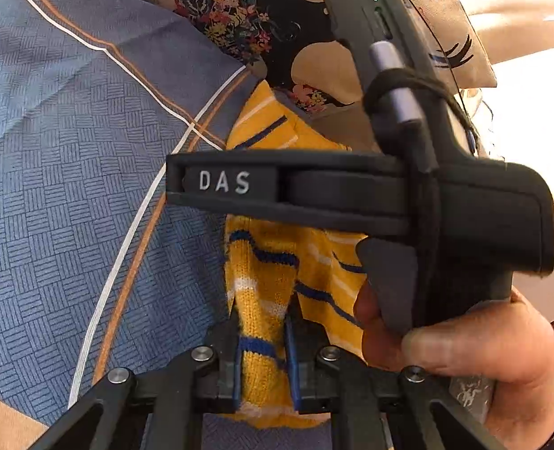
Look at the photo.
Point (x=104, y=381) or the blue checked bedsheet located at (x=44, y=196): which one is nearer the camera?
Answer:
point (x=104, y=381)
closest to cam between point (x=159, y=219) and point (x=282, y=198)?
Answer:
point (x=282, y=198)
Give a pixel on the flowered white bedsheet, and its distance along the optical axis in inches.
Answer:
flowered white bedsheet not visible
